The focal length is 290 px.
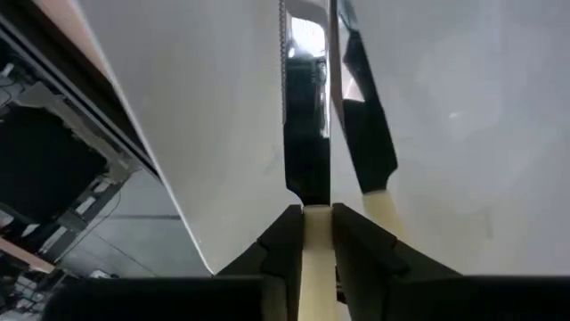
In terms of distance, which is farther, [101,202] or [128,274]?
[128,274]

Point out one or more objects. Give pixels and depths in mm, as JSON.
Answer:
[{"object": "cream-handled knife", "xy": [309, 134], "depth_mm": 89}]

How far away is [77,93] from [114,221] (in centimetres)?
350.7

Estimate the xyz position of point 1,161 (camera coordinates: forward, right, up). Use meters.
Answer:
(1.570, -1.571, 0.008)

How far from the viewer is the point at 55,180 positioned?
5.693ft

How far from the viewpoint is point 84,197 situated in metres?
2.047

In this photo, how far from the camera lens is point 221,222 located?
12.8 centimetres

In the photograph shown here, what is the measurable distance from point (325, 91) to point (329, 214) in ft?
0.131

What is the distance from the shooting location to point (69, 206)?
190.0 centimetres

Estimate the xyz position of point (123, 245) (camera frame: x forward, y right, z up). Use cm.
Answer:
(368.0, -210.9, -105.8)

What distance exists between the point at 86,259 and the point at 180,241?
5.384 feet

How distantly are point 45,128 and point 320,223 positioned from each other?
221.9 centimetres

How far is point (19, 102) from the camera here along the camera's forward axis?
1.662 metres

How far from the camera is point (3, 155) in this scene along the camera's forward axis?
1578mm

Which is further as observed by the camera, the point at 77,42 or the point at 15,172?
the point at 15,172

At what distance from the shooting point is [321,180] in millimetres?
93

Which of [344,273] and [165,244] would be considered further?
[165,244]

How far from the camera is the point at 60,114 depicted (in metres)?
1.793
